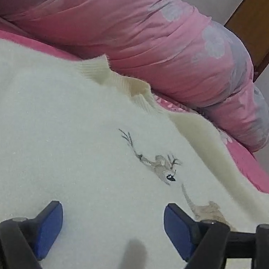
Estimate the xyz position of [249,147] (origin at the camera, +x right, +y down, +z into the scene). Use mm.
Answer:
(452, 45, 981)

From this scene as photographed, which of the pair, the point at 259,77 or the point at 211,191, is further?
the point at 259,77

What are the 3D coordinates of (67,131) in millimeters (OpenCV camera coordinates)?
(-57, -3, 222)

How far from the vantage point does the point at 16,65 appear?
23.9 cm

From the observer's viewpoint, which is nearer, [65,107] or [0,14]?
[65,107]

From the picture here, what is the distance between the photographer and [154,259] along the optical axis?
17.0cm

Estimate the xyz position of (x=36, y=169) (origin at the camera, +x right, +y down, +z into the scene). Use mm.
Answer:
(-64, 22, 165)

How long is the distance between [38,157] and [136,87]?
27.9 centimetres

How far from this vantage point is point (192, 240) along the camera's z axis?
10.6cm

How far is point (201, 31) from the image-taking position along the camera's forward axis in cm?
58.6

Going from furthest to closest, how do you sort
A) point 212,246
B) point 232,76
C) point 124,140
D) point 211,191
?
point 232,76
point 211,191
point 124,140
point 212,246

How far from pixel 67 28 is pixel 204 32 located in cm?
34.3

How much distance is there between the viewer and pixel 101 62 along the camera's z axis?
0.38 meters

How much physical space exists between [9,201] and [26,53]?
0.643 feet

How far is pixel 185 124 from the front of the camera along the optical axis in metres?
0.45

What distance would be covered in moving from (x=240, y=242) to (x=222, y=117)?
79.2 centimetres

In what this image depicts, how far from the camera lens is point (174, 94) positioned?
0.63 m

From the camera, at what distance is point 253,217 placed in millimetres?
354

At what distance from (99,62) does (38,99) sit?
0.17 meters

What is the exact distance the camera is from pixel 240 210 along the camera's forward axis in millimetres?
349

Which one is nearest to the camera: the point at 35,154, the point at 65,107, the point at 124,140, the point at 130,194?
the point at 35,154

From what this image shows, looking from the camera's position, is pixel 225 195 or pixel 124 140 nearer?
pixel 124 140

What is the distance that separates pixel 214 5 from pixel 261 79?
100.0 cm
